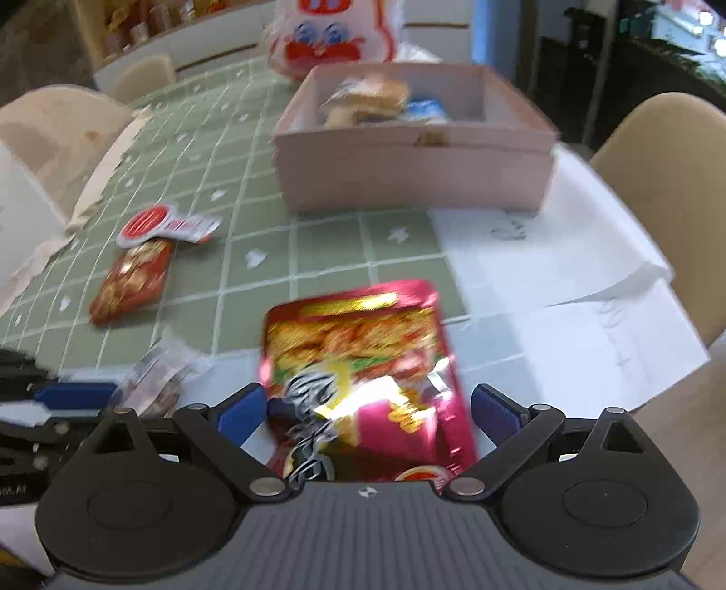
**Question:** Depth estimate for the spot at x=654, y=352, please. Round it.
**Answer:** 15 cm

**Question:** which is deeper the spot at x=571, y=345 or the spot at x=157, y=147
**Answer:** The spot at x=157, y=147

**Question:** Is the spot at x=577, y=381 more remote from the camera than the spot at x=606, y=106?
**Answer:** No

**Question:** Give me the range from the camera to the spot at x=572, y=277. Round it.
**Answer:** 19 cm

